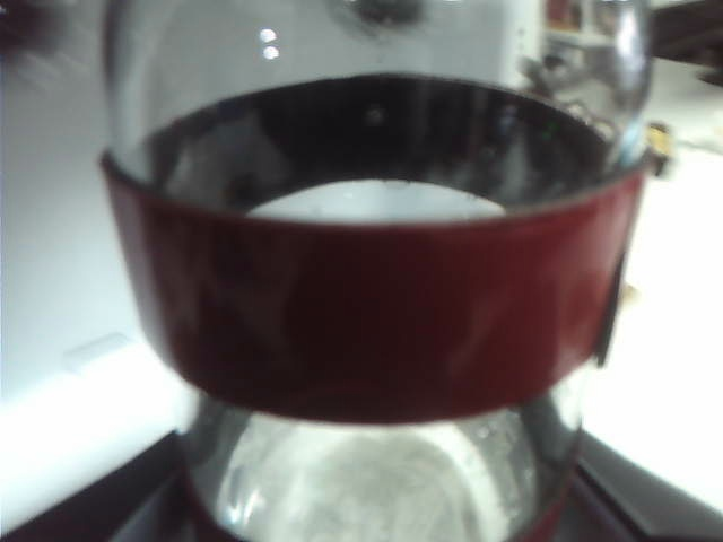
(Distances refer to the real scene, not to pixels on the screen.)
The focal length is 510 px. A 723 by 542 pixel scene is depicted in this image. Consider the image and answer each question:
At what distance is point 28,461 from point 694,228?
1.176 feet

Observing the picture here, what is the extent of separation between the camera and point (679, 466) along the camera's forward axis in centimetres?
19.2

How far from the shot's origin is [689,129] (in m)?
0.452

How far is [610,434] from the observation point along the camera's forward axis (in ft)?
0.671

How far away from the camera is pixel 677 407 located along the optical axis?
0.214 metres

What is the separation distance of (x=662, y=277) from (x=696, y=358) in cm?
6.1

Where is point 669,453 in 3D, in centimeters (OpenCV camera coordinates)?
(11.4, 6.9, 19.7)

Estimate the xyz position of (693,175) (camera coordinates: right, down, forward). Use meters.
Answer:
(0.232, -0.070, 0.372)

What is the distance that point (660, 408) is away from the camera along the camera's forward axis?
0.701 ft

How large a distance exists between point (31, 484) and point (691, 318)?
0.290 m

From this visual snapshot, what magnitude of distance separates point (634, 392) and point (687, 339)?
0.159ft

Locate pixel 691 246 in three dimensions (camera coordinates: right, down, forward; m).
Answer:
(0.188, -0.015, 0.302)

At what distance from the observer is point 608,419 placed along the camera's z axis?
8.28 inches

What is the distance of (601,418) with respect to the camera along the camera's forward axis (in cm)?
21.1

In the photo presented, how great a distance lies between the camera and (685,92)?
1.742ft

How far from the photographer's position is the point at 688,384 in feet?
0.732
